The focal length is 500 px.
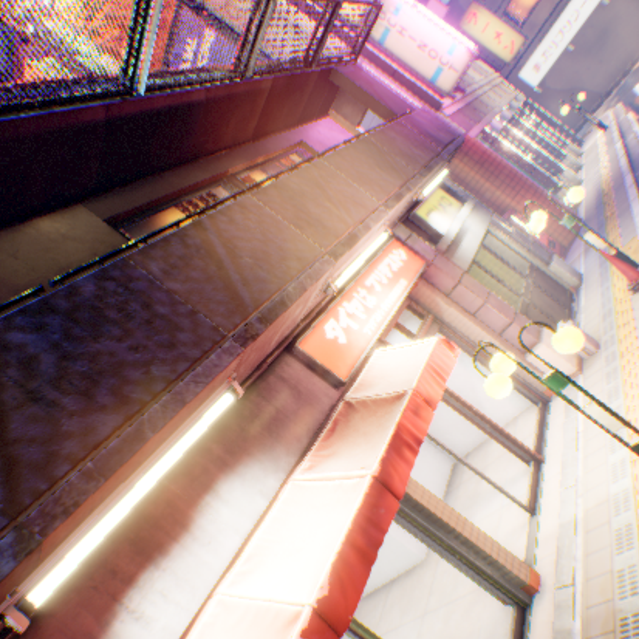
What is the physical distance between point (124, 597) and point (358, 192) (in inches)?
224

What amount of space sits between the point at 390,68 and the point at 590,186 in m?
8.34

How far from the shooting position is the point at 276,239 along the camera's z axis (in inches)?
208

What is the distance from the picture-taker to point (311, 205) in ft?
20.4

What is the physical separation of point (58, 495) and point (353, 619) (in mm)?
3132

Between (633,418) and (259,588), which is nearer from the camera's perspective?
(259,588)

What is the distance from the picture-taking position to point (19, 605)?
2419mm

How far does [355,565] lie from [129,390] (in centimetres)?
200

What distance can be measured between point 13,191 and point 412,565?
27.8ft

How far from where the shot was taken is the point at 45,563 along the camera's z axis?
2.55 metres

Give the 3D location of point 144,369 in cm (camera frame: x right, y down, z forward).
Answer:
(-120, 35, 334)

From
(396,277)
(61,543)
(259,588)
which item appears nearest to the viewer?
(61,543)

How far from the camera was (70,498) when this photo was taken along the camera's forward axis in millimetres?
2521

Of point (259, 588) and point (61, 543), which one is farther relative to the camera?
point (259, 588)

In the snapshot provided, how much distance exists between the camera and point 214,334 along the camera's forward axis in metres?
3.88

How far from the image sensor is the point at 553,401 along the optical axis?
29.0 feet

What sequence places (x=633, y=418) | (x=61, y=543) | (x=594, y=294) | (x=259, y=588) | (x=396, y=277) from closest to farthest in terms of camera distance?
1. (x=61, y=543)
2. (x=259, y=588)
3. (x=633, y=418)
4. (x=396, y=277)
5. (x=594, y=294)

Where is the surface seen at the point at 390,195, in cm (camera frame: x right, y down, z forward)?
(103, -176, 766)

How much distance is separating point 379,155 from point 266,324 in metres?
5.23

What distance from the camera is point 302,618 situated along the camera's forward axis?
2.91 metres

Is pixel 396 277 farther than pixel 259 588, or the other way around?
pixel 396 277

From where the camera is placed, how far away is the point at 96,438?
2.81 m

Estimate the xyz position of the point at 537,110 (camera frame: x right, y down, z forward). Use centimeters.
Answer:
(1127, -1057, 2789)
